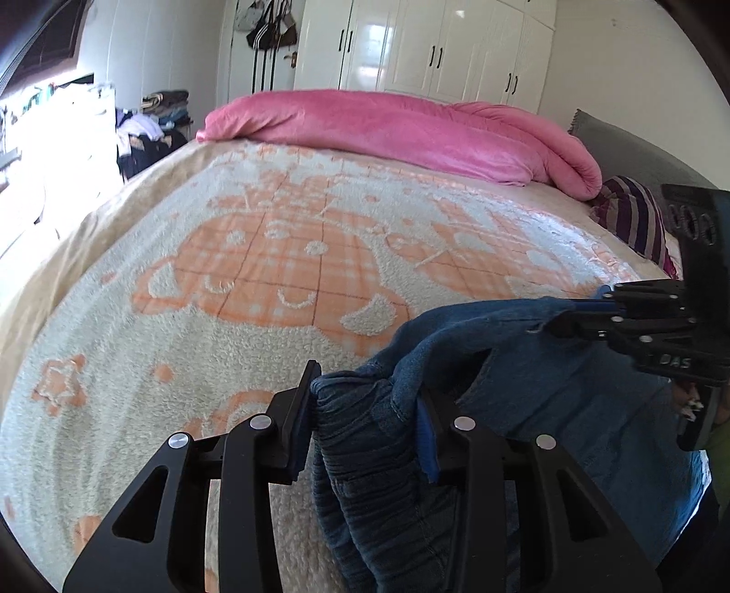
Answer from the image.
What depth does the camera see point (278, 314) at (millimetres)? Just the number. 208
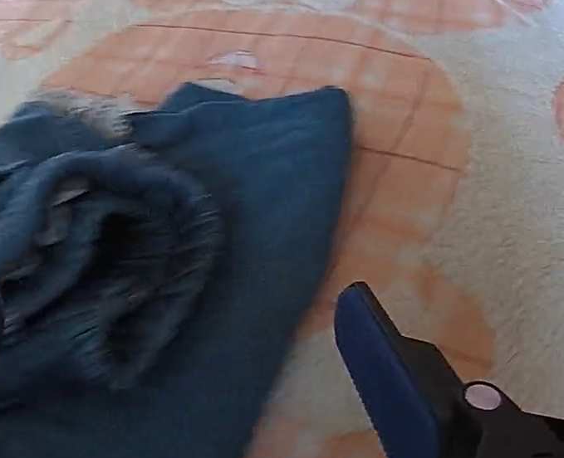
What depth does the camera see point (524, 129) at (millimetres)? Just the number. 220
